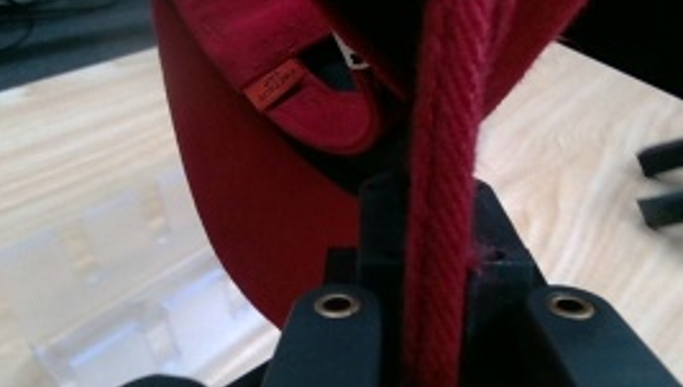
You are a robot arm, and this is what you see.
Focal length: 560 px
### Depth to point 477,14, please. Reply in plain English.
Around 6.5 cm.

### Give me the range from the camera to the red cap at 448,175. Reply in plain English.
Depth: 7.1 cm.

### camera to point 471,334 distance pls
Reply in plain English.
Around 8.2 cm.

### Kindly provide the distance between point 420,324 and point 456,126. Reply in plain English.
~2.7 cm

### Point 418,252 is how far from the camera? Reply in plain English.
Its depth is about 7.5 cm.

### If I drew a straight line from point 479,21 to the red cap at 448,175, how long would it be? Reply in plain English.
They're about 1.9 cm apart.

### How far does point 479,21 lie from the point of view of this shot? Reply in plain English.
Its depth is about 6.5 cm.

